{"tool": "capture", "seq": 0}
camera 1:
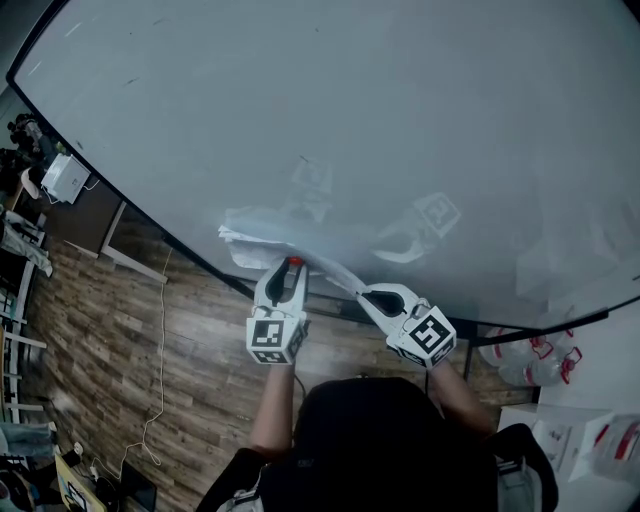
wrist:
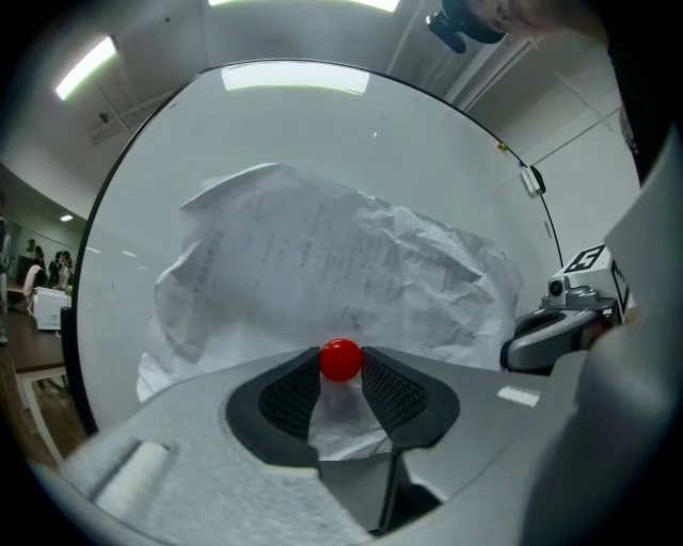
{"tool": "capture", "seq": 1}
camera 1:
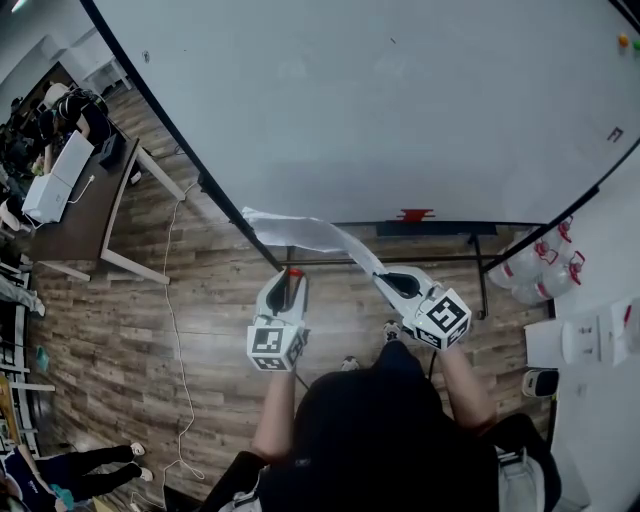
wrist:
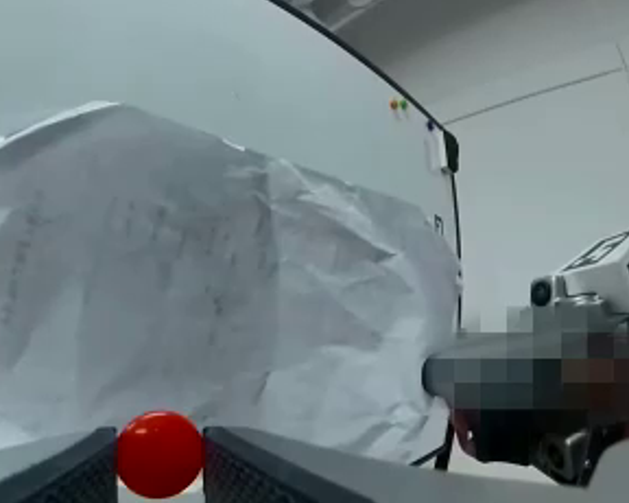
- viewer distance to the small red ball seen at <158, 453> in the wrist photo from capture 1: 8.6 cm
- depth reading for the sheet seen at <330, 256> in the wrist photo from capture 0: 11.6 cm
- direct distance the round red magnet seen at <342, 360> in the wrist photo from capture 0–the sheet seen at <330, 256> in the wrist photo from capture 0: 7.3 cm
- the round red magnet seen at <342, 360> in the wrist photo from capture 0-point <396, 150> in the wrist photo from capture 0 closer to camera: The round red magnet seen at <342, 360> in the wrist photo from capture 0
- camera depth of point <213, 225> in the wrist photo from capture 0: 9.7 cm
